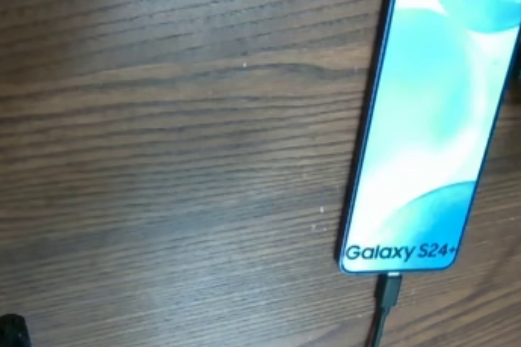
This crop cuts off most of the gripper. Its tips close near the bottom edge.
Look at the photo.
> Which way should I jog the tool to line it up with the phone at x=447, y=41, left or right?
right
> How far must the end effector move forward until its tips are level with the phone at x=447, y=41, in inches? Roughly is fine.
about 7 inches
